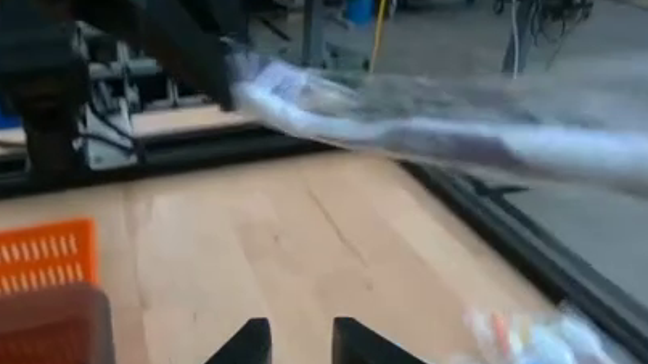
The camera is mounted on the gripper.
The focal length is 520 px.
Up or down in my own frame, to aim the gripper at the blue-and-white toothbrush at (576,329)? down
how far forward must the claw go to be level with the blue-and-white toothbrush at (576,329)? about 20.9cm
